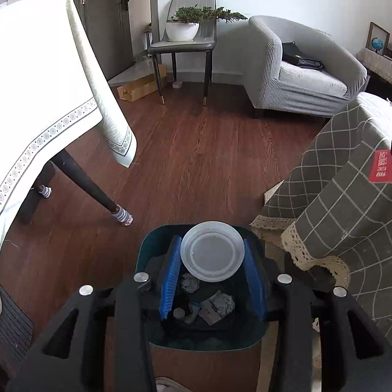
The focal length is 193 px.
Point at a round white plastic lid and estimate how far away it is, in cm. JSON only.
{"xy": [212, 255], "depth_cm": 11.9}
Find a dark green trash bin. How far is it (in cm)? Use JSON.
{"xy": [150, 251], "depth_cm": 34.6}
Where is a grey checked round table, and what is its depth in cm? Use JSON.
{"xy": [369, 210], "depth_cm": 15.5}
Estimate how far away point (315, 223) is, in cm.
22.6
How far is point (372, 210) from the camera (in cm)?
15.3
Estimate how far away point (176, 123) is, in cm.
104.4
